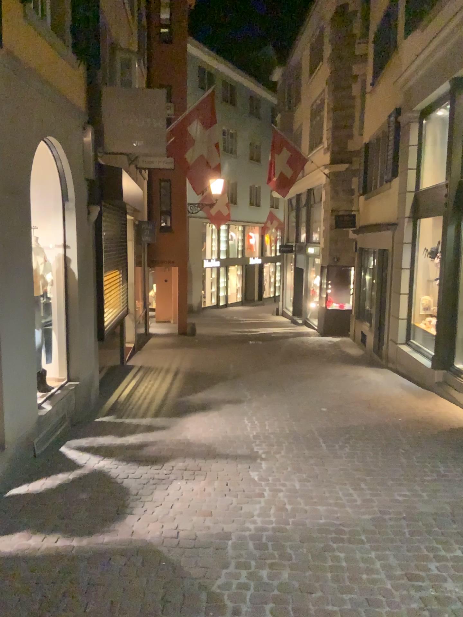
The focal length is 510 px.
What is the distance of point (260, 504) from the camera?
3.68 m

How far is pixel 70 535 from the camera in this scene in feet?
10.3

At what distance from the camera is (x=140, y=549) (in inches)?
118

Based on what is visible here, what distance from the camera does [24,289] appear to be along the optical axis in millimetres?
4207

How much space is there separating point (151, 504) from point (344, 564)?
139cm

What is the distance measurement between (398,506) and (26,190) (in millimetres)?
3751

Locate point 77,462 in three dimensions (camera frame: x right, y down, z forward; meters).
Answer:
(-1.30, 1.37, 4.37)

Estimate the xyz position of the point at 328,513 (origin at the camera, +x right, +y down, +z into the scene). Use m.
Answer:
(0.67, 1.47, 3.56)

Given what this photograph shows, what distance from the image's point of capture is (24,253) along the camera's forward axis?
4191 millimetres

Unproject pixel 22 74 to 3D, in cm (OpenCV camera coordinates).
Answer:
(-174, -189, 428)

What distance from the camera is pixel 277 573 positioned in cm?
280

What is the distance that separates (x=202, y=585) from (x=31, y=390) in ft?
7.68

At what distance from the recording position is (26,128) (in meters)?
4.29

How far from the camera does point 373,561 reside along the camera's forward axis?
296cm

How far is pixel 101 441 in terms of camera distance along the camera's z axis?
491 cm

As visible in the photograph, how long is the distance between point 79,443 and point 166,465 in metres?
0.98
